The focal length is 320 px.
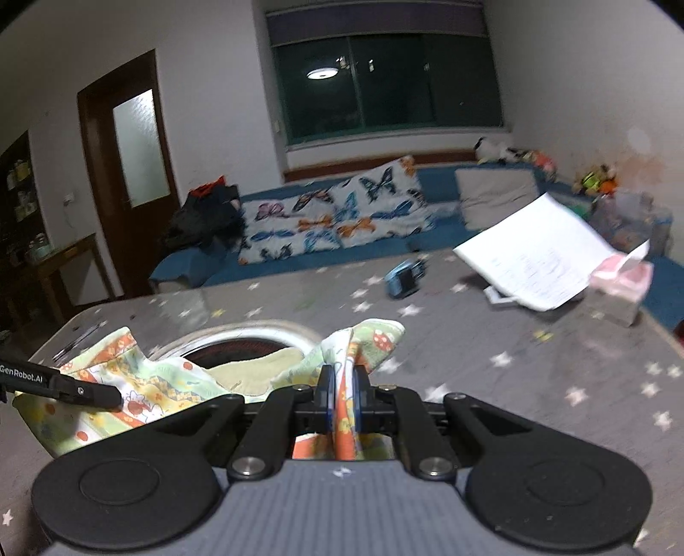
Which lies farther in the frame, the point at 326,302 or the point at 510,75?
the point at 510,75

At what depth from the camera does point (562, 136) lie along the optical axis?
67.40 inches

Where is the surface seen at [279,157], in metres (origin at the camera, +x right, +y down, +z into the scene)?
(-0.457, -1.007, 2.128)

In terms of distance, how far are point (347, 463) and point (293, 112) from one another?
2962mm

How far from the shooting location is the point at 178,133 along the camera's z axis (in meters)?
1.863

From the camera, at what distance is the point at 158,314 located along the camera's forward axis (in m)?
0.571

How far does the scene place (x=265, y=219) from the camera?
191.6cm

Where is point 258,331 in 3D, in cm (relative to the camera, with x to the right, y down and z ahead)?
(-12.3, 5.3, 45.9)

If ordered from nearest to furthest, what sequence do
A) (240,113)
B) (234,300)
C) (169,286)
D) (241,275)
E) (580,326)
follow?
(580,326) → (234,300) → (169,286) → (241,275) → (240,113)

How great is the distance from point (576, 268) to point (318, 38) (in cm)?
287.6

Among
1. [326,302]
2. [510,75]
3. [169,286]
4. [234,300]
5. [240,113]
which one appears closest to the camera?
[326,302]

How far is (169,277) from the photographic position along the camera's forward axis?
1.392 meters

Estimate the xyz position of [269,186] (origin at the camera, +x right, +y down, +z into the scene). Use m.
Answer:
(-0.508, -0.766, 2.107)

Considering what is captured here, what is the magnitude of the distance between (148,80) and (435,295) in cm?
281.5

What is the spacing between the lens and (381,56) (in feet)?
7.389

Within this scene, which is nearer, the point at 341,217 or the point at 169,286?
the point at 169,286

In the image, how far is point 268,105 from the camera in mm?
1899

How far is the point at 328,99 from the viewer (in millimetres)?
2436

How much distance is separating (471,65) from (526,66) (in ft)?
2.041

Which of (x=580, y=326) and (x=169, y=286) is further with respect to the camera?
(x=169, y=286)

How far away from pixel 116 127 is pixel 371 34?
2432 mm

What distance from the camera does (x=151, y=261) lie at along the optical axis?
243.2 centimetres

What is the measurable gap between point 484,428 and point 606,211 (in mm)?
1877
